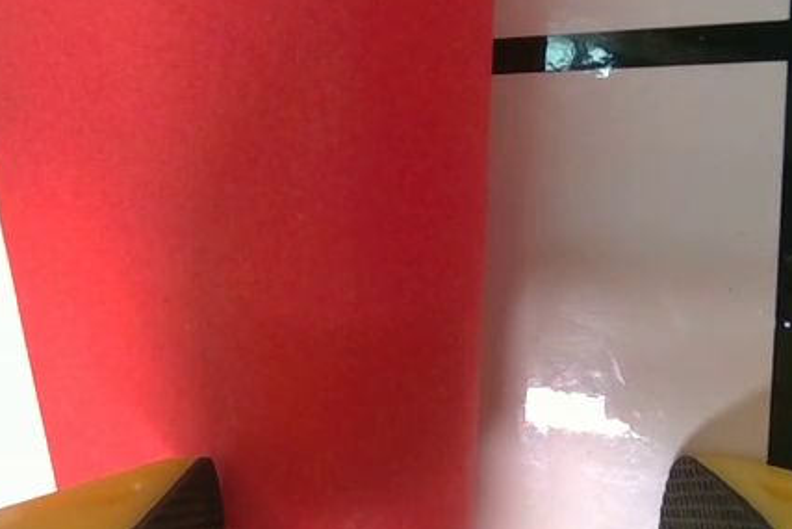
Lateral offset direction of the paper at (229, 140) relative to the TCP: left or right?
The paper? left.
The paper: how far in front of the fingers, along the direction the hand points, in meters?
It's 0.015 m.
